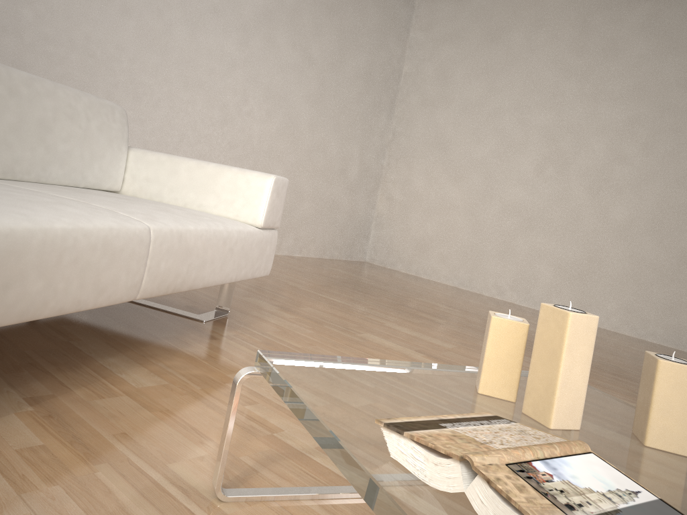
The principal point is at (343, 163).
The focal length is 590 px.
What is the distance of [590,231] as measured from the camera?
4410 mm

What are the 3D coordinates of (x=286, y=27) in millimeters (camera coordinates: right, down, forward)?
(-442, -1063, 4576)

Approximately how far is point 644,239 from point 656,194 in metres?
0.33

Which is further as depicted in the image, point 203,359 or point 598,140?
point 598,140

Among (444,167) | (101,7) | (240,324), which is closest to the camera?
(240,324)

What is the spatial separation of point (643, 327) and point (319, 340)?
290cm

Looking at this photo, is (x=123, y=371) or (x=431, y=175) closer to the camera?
(x=123, y=371)

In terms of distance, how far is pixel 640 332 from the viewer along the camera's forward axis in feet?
13.4

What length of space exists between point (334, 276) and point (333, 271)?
30 centimetres

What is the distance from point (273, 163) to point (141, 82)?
127 centimetres

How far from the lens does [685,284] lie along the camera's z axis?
396 cm

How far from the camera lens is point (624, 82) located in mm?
4442

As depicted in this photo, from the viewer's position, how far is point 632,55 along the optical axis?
4441 millimetres

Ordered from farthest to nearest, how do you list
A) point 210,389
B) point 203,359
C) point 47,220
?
1. point 203,359
2. point 210,389
3. point 47,220

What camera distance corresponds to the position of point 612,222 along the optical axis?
170 inches

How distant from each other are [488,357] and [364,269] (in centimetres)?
400

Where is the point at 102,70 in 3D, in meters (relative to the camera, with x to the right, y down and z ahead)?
(-1.44, -0.55, 3.51)

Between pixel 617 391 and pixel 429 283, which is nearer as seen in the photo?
pixel 617 391

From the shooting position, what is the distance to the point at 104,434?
1.14 metres

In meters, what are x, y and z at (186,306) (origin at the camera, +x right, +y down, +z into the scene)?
(-0.62, 0.57, 2.34)

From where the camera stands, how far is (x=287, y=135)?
4.71m

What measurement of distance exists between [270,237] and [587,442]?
1.50m

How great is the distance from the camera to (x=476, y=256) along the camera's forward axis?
4.96 metres
